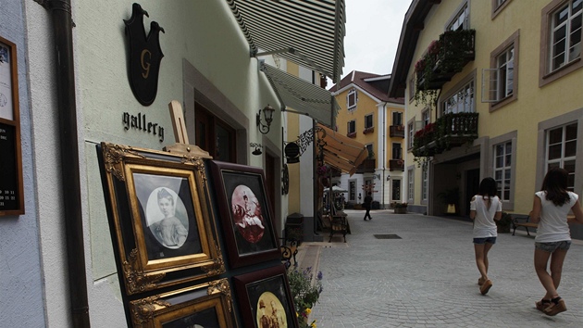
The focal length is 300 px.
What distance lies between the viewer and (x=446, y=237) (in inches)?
367

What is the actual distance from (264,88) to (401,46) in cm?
1743

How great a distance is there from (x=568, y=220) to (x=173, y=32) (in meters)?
4.61

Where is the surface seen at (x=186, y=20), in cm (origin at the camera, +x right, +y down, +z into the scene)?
(-90, -123, 261)

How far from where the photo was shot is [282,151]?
830 cm

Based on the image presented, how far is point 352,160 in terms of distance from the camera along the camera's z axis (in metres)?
11.7

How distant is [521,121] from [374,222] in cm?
714

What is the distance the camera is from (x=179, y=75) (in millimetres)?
2465

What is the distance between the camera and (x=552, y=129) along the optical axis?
8.85m

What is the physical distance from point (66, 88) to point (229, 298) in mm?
1218

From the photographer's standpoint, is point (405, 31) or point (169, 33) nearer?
point (169, 33)

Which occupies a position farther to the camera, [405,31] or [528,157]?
[405,31]

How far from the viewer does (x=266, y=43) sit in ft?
15.6

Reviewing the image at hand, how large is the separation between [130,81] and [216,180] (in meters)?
0.96

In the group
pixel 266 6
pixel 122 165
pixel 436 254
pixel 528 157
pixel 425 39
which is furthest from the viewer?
pixel 425 39

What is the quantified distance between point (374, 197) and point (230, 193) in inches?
1169

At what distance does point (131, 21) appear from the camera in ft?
6.15

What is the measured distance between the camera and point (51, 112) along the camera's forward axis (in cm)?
138

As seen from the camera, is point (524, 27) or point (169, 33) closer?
point (169, 33)

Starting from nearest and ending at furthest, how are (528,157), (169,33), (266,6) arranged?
(169,33) < (266,6) < (528,157)

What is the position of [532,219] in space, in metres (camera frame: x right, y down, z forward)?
(2.73, 0.62, 3.43)

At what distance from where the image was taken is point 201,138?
3.43 m

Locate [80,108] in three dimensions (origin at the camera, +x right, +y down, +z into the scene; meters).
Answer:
(-1.06, -0.28, 1.53)
